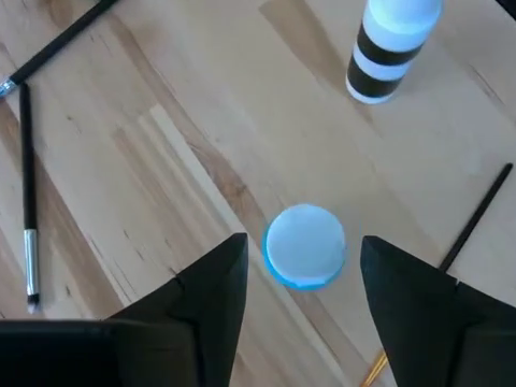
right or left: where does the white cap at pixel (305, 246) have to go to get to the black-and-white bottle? right
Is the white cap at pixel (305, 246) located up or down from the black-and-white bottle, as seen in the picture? down
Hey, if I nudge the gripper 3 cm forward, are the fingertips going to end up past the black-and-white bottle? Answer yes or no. No.
